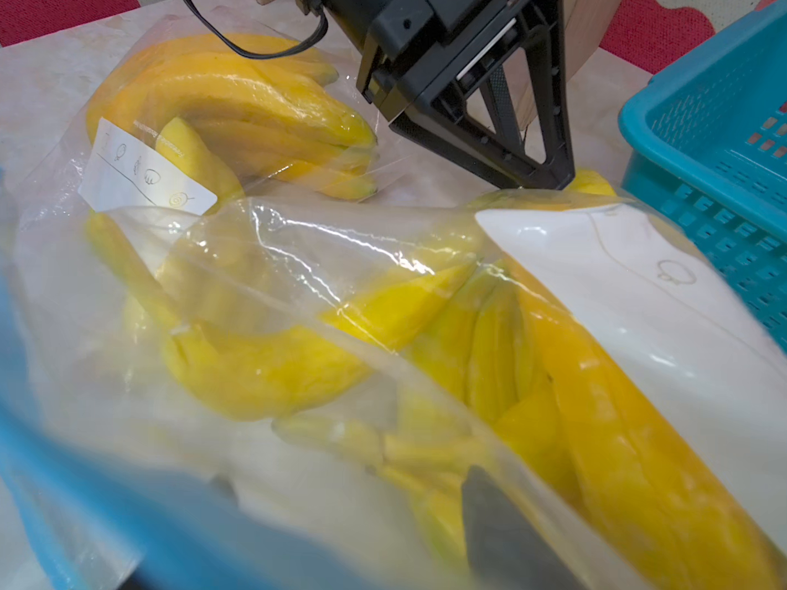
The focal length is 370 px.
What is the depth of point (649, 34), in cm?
43.7
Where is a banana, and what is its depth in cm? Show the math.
Position in the image: (208, 85)
Edges: (118, 91), (340, 102)
Span in the image = sqrt((340 - 118)^2 + (102 - 91)^2) = 222 px
Physical span: about 14.6 cm
Distance = focal length * physical span / span in the image = 370 * 14.6 / 222 = 24.3 cm
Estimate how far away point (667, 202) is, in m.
0.219
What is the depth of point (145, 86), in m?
0.242
